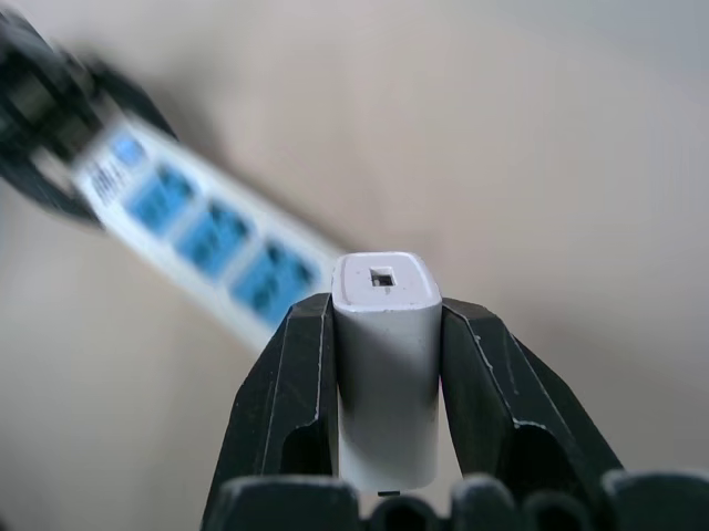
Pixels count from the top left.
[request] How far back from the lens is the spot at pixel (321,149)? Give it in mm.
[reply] 248
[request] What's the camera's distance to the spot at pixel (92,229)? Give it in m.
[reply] 0.26
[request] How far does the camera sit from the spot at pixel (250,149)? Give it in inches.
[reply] 10
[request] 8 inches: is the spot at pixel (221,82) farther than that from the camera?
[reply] Yes
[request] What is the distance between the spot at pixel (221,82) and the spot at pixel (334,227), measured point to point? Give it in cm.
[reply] 13
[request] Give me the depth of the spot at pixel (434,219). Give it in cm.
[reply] 22
